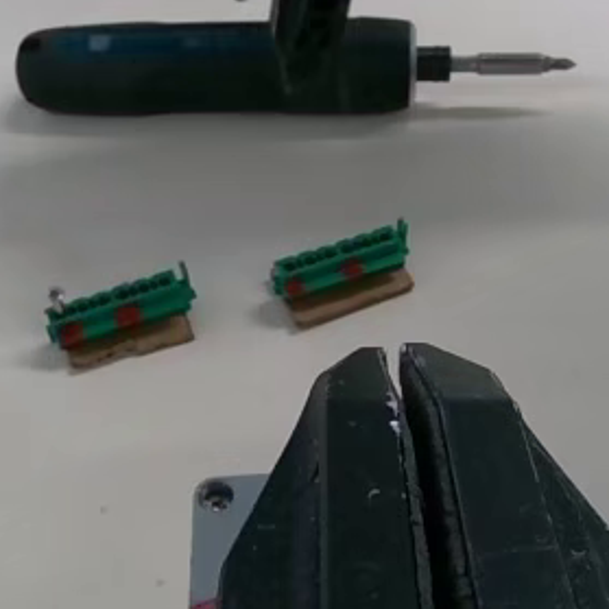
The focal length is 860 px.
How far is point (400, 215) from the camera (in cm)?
29.1
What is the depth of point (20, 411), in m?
0.243
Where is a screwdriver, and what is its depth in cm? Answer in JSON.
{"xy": [94, 68], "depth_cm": 32.4}
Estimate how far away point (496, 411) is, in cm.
7.3
